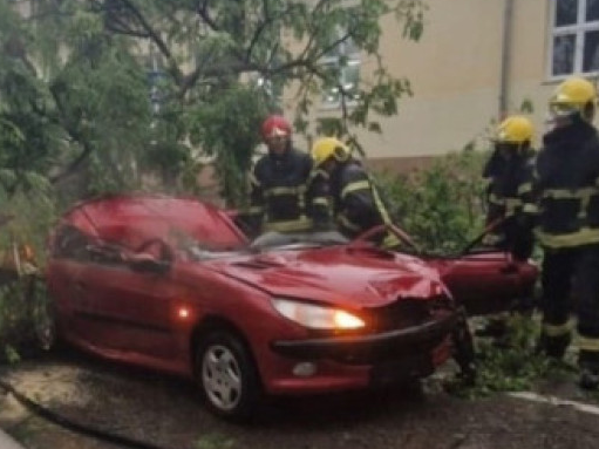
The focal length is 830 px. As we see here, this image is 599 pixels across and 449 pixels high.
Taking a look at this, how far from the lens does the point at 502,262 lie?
6.26 metres

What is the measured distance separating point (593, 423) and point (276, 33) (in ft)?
19.3

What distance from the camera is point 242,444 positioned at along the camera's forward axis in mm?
4698

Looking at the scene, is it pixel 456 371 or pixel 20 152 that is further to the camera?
pixel 20 152

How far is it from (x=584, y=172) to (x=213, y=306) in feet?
8.50

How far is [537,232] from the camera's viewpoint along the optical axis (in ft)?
19.8

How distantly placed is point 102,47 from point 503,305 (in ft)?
14.8

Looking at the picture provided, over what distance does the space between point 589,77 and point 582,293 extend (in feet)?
34.7

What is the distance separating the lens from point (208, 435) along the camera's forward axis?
16.0ft

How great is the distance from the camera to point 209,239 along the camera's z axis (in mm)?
5945

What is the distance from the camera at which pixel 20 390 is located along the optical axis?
5745mm

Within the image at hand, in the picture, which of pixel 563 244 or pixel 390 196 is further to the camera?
pixel 390 196

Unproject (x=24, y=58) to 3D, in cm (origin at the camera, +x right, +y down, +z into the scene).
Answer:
(-256, -154, 784)

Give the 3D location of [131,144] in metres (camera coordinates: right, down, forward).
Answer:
(-1.56, -0.74, 7.82)

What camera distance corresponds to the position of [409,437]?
4.77 meters

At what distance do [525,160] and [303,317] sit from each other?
3.02m

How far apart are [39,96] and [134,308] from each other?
269 centimetres

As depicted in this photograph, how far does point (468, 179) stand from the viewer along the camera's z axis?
10414 mm

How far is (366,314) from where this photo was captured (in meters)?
4.69

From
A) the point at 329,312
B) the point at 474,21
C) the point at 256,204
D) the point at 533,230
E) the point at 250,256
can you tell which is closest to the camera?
the point at 329,312

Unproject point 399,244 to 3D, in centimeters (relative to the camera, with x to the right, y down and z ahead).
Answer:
(84, 17, 707)

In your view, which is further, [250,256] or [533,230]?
[533,230]

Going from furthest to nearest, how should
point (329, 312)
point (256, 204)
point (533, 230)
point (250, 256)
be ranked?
point (256, 204) → point (533, 230) → point (250, 256) → point (329, 312)
